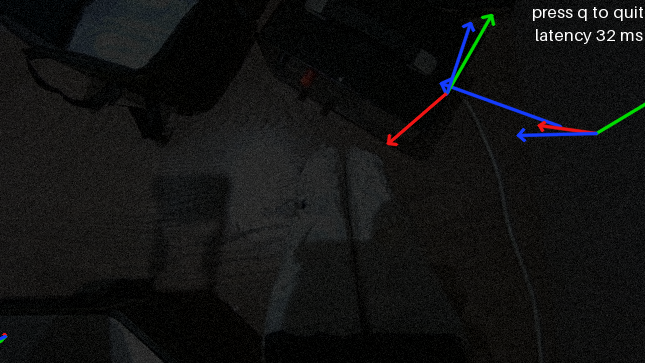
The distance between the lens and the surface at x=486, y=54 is 0.663 m.
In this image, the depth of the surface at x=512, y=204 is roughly 0.633 m.
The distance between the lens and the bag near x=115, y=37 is 0.660 m.
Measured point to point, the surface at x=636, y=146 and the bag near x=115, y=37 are 0.821 m apart.
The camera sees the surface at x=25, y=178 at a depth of 0.636 m.
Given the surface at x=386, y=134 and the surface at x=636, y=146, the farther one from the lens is the surface at x=386, y=134.
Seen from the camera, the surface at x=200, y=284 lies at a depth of 0.613 m.
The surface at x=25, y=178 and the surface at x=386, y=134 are 0.647 m apart.
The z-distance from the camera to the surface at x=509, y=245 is 0.625 m.
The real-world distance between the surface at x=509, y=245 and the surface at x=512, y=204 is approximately 0.070 m.
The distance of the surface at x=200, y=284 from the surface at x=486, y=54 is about 0.650 m.
